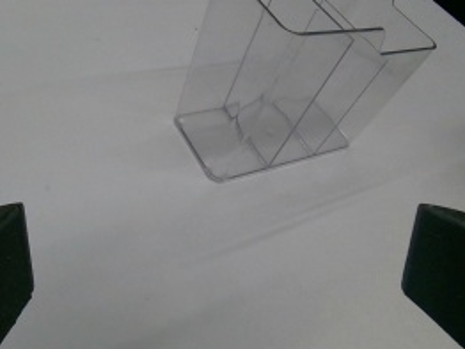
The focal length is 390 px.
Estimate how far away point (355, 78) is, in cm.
20.4
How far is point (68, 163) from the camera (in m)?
0.212
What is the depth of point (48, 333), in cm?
16.2
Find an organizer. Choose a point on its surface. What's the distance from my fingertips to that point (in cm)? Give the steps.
Where the fingertips would meet: at (226, 234), depth ~ 11.2 cm
Organizer: at (302, 62), depth ~ 17.0 cm
Forward = object depth - fingertip depth = 17.0 - 11.2 = 5.8 cm
Right of the fingertips ~ 3.9 cm
Down from the fingertips ~ -7.3 cm
Total distance = sqrt(forward**2 + right**2 + down**2) = sqrt(5.8**2 + 3.9**2 + (-7.3)**2) = 10.1 cm
